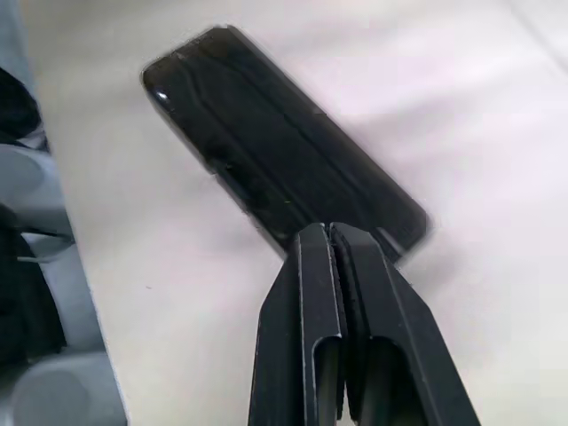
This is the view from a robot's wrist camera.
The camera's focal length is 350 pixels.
point (358, 405) depth (from camera)	6.4cm
deeper object, point (122, 380) vs point (405, 308)	point (122, 380)
nearer item, point (327, 259) vs point (82, 396)	point (327, 259)
point-to-point distance point (358, 405)–point (82, 396)	42.5cm
point (363, 310) z-depth	6.1cm
depth to point (380, 302)	6.2cm
